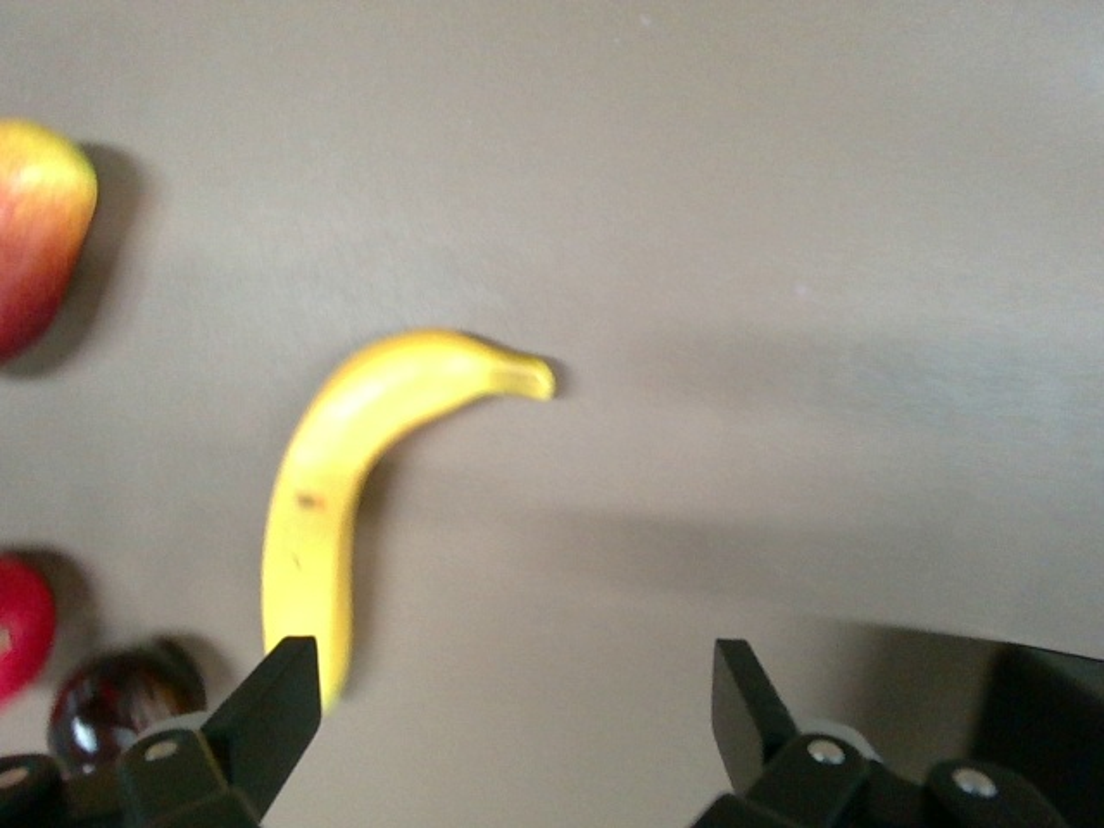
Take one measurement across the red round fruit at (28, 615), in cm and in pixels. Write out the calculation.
True span ≈ 5.3 cm
Edge pixels: (28, 566), (28, 685)
Apparent span = 685 - 566 = 119 px
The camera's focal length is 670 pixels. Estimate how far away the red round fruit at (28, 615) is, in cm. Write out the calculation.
Distance = focal length · true span / apparent span = 670 · 5.3 / 119 = 29.8 cm
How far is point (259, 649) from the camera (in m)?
0.324
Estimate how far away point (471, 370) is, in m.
0.268
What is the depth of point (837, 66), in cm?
27.0
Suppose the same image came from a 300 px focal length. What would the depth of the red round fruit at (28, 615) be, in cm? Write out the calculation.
Distance = focal length · true span / apparent span = 300 · 5.3 / 119 = 13.4 cm
